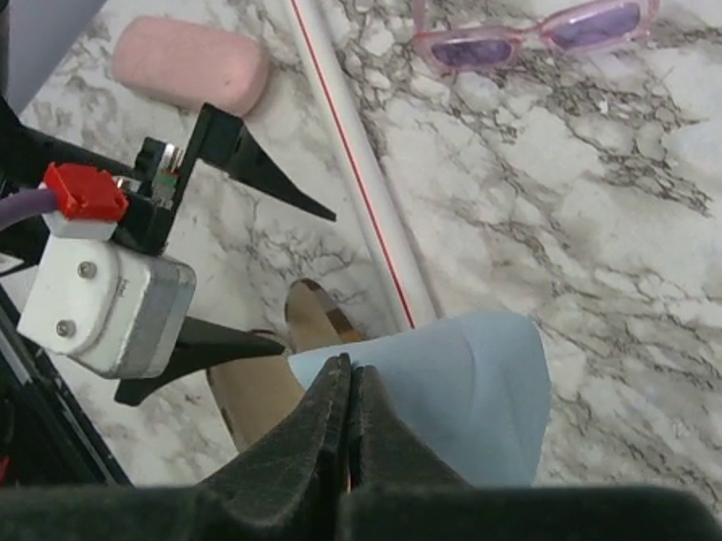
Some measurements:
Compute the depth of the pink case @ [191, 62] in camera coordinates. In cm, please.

49.1 cm

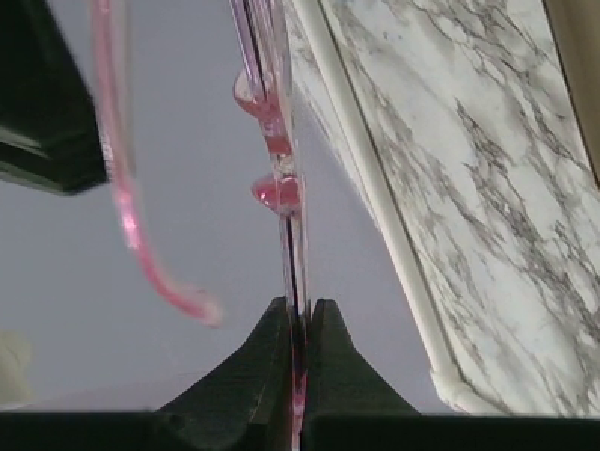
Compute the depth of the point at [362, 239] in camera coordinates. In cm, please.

78.2 cm

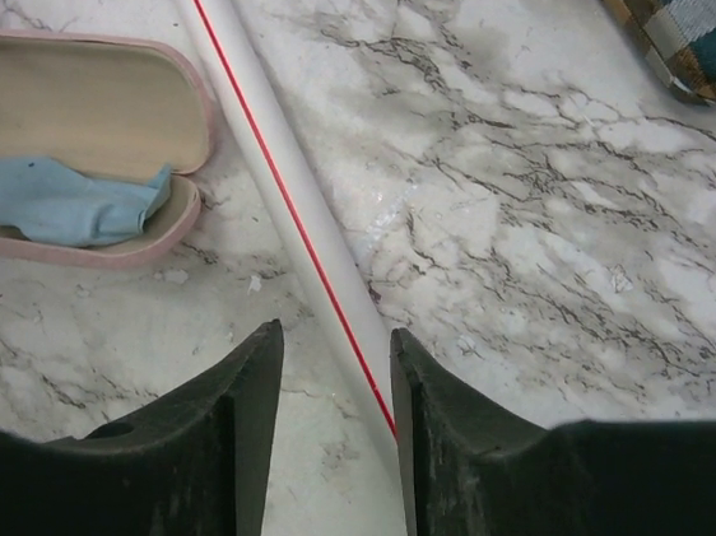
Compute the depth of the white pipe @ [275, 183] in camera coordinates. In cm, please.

21.1 cm

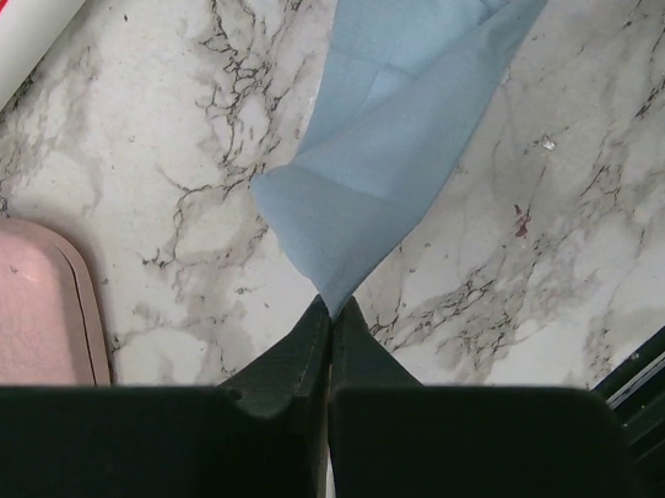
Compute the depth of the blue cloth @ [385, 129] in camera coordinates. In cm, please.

16.4 cm

